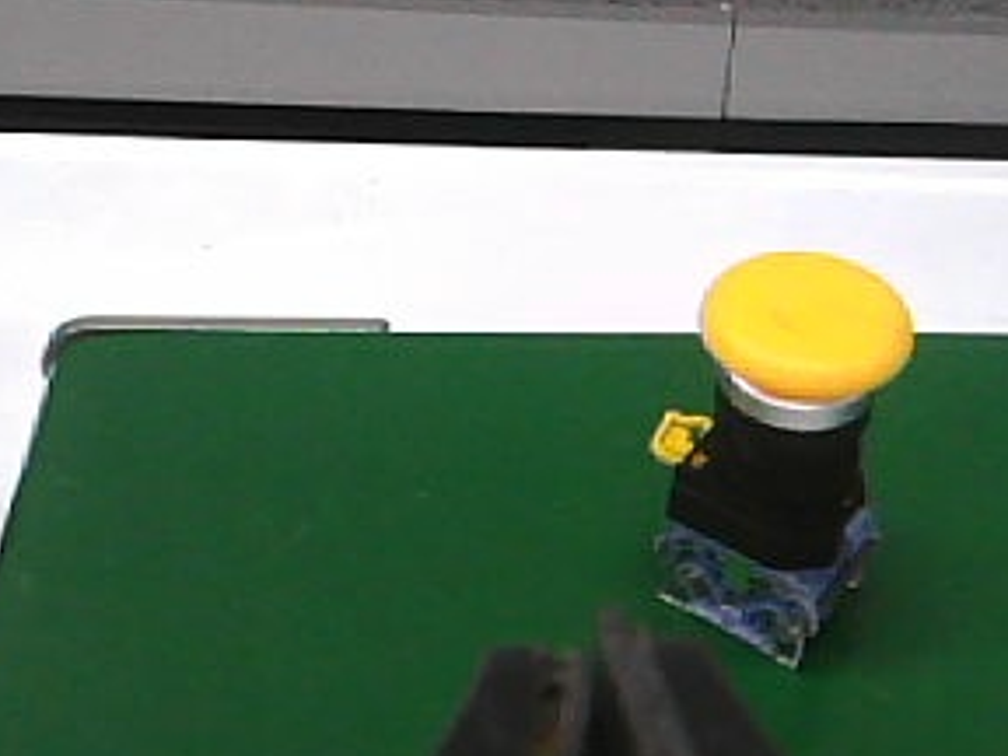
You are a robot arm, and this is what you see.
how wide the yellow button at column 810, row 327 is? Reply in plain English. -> About 3.7 cm, judging by the image.
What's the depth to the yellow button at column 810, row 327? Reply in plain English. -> 30.2 cm from the camera.
